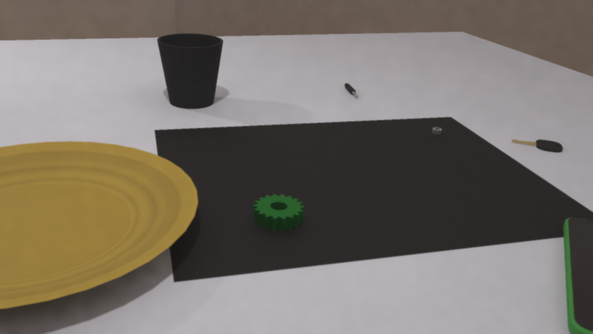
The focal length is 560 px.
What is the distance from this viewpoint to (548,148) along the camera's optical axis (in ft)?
1.973

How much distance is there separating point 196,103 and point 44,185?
236mm

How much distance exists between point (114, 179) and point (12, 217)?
0.083m

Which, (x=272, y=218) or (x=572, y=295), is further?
(x=272, y=218)

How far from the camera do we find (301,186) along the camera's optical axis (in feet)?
1.609

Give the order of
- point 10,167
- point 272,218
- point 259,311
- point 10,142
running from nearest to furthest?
point 259,311 < point 272,218 < point 10,167 < point 10,142

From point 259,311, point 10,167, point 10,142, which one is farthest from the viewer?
point 10,142

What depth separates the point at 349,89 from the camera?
74.9 cm

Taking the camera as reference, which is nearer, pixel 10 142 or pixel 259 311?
pixel 259 311

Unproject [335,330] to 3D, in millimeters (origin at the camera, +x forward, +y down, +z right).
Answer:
(325, 95, 23)

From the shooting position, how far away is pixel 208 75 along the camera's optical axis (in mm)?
646

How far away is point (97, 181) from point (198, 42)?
28.1 centimetres

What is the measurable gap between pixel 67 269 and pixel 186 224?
0.263 ft

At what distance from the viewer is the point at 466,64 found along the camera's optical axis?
94.1 cm

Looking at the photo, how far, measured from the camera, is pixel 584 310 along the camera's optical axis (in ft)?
1.120

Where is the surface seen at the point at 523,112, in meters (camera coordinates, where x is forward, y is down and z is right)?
(0.721, -0.071, 0.294)

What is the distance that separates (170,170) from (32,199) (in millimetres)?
108

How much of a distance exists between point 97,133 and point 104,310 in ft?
0.946

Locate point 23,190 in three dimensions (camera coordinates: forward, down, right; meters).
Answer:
(0.448, 0.019, -0.220)

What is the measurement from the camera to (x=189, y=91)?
64.7cm

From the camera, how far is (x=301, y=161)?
0.540 meters

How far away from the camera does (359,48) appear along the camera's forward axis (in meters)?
1.010

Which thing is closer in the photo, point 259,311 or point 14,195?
point 259,311
